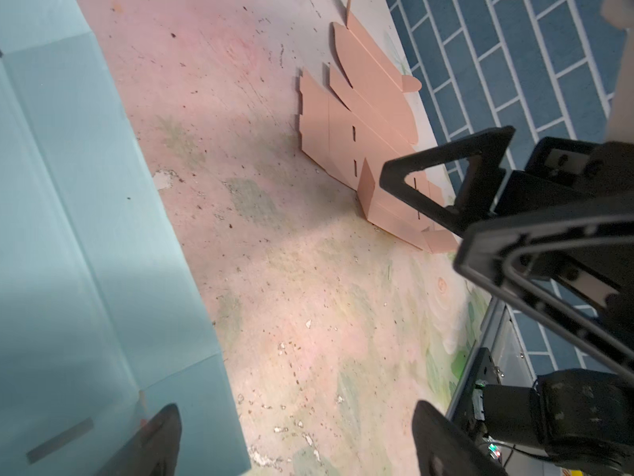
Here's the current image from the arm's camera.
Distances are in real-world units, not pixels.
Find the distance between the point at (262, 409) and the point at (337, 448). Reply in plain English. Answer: Measured in 3D, the distance from the point at (262, 409) to the point at (337, 448) is 7.6 cm.
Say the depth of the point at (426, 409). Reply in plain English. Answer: The image puts the point at (426, 409) at a depth of 8.4 cm.
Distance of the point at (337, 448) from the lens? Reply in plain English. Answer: The z-distance from the camera to the point at (337, 448) is 19.3 cm.
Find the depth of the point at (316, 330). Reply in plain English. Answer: Seen from the camera, the point at (316, 330) lies at a depth of 21.0 cm.
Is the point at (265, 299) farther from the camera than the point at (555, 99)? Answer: No.
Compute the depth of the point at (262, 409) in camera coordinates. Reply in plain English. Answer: The point at (262, 409) is at a depth of 16.0 cm.
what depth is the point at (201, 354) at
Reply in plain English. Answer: Looking through the camera, the point at (201, 354) is about 11.2 cm away.
